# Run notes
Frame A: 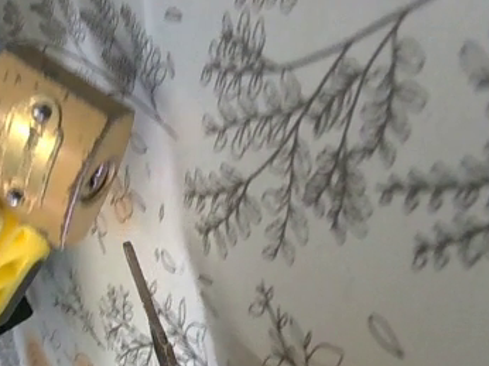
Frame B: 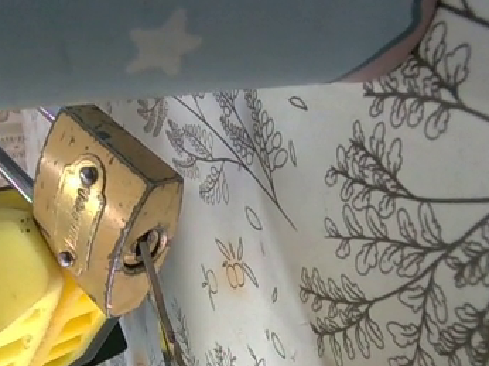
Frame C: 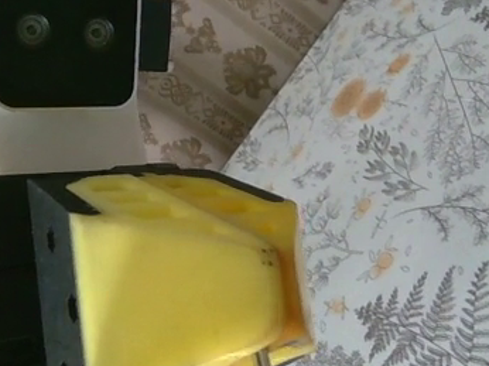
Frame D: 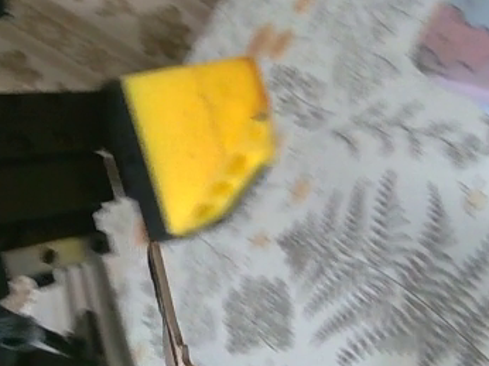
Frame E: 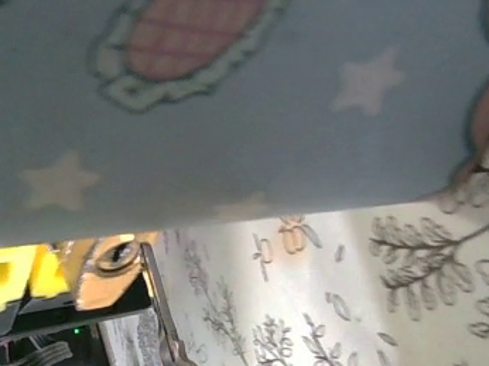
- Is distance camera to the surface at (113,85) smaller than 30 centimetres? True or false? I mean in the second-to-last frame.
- True.
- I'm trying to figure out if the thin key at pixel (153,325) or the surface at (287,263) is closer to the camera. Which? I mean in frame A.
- The surface at (287,263).
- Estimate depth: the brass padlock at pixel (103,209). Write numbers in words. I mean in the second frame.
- Nine centimetres.
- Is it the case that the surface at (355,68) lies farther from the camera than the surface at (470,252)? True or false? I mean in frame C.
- True.
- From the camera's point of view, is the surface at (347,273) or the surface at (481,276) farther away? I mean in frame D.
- The surface at (347,273).
